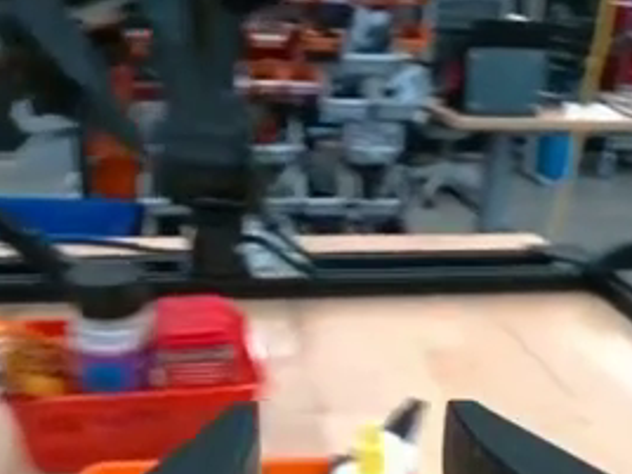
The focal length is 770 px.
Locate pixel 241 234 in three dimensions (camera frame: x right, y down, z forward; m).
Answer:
(-0.069, -0.001, 0.707)

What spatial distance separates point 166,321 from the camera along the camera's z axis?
1.464 feet

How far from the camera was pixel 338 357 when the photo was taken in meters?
0.60

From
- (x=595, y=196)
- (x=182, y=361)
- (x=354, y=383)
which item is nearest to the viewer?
(x=182, y=361)

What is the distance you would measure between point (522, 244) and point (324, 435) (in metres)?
0.43

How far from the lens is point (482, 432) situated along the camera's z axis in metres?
0.09

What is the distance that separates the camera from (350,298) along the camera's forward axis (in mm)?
722

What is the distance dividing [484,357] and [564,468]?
0.55 m

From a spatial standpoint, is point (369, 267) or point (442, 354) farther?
point (369, 267)

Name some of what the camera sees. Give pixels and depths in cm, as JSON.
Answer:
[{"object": "yellow cap", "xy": [371, 458], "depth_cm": 27.9}, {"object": "red bin", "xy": [203, 378], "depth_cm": 43.6}, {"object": "dark can", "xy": [107, 321], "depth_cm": 42.8}]

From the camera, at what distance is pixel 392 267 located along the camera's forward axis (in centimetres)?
76.8

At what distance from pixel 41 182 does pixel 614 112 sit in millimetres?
2165

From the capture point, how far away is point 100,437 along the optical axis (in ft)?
1.40

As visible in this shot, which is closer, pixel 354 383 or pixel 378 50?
pixel 354 383

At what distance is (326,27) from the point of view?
7.622 ft

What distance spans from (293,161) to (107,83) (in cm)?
212.9

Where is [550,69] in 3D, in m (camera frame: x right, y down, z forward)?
(0.730, -0.517, 2.473)

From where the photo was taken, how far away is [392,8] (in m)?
2.34
